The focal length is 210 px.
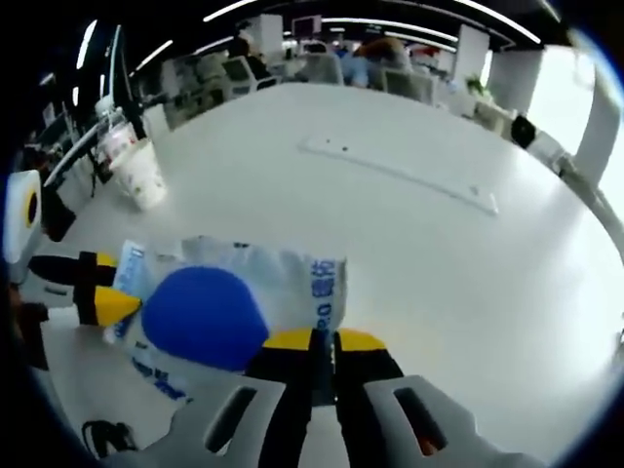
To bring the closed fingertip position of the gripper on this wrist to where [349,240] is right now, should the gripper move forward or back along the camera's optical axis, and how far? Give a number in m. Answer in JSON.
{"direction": "forward", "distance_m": 0.048}

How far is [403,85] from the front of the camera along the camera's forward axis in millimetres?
1190

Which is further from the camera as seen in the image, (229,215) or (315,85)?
(315,85)

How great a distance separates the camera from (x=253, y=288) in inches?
5.51

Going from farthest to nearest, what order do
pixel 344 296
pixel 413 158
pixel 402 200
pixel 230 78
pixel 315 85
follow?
pixel 230 78, pixel 315 85, pixel 413 158, pixel 402 200, pixel 344 296

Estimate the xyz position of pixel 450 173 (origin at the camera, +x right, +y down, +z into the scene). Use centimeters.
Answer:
(19.4, -9.7, 25.7)

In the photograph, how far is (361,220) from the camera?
191 mm

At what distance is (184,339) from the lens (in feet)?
0.35

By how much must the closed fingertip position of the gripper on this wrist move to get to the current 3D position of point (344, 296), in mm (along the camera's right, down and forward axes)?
(4, -15, 7)

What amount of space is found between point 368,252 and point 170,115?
516.0 centimetres

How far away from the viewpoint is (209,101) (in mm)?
3237

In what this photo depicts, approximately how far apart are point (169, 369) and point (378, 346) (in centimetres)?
14.2

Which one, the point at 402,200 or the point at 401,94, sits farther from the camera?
the point at 401,94

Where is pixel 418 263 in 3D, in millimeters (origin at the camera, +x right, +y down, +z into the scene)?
(82, 22, 161)

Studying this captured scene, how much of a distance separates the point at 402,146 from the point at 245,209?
26.1 cm

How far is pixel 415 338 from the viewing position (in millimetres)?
121

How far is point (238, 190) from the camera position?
22.0cm

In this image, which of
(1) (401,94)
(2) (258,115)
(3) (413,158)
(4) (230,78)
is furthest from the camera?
(4) (230,78)

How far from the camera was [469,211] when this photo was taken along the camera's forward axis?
205mm

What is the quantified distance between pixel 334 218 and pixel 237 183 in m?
0.13

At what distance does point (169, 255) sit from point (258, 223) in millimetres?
94

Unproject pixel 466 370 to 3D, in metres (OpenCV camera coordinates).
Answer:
(0.106, 0.098, 0.100)

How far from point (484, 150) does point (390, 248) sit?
0.43 metres

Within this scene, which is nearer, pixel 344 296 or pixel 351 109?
pixel 344 296

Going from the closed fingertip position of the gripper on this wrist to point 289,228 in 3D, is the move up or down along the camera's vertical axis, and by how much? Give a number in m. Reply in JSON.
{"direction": "up", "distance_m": 0.063}

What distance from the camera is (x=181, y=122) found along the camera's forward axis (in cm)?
303.7

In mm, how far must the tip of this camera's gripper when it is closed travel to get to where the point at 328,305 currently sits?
14
